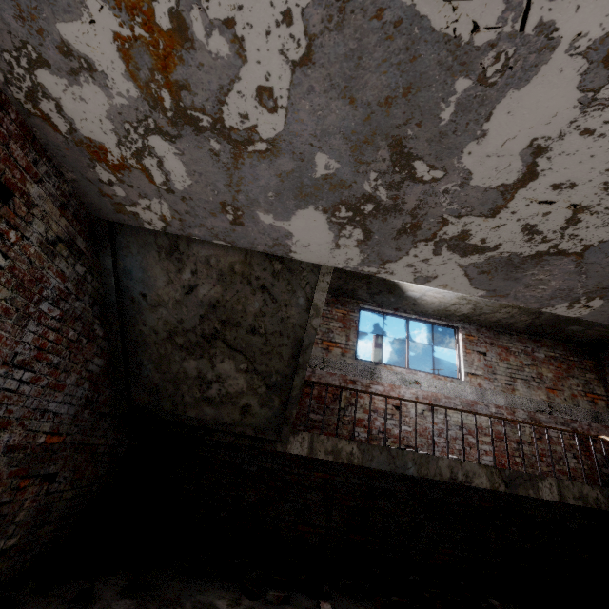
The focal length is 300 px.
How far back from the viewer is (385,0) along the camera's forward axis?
4.19 feet

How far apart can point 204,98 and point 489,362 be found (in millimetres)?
7880

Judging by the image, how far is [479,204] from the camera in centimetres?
211

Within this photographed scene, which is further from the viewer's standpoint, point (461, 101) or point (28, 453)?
point (28, 453)

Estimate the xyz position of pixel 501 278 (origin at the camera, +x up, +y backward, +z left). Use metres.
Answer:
(0.24, -2.80, -1.82)

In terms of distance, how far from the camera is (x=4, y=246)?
2.14m

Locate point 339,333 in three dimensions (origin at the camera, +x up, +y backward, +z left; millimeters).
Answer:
(-678, -7113, -811)

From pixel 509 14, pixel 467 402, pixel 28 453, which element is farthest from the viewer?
pixel 467 402

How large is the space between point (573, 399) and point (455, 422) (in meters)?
3.12

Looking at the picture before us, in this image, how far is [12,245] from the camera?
2199 mm

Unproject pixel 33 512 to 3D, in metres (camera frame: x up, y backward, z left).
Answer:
(-2.03, -2.97, 2.64)

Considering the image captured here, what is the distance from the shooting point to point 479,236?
7.82 feet

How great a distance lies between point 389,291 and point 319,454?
154 inches

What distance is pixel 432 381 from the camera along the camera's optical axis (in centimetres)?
690

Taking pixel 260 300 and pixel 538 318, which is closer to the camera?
pixel 260 300

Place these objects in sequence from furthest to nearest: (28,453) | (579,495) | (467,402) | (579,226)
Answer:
(467,402), (579,495), (28,453), (579,226)

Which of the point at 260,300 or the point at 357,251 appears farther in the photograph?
the point at 260,300

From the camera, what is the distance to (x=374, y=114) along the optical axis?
1.69 meters

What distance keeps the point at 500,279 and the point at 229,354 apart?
303 cm

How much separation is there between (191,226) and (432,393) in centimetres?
616

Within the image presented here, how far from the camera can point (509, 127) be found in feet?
5.39

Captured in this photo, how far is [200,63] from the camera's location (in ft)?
5.26

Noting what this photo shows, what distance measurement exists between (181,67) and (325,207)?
4.03ft
